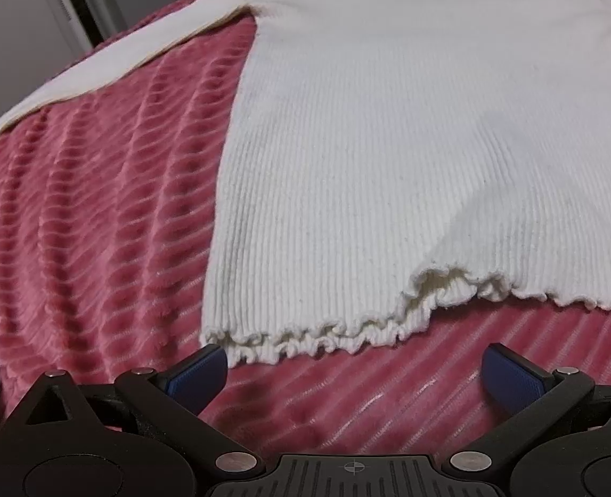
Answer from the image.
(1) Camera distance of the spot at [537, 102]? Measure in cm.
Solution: 22.9 cm, roughly.
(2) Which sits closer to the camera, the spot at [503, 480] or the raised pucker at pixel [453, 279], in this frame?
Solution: Should be the spot at [503, 480].
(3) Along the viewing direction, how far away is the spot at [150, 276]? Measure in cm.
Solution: 20.9 cm or so.
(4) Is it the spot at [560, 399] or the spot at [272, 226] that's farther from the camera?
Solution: That would be the spot at [272, 226].
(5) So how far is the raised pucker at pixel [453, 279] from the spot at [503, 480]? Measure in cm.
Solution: Around 11.3 cm, point to point.
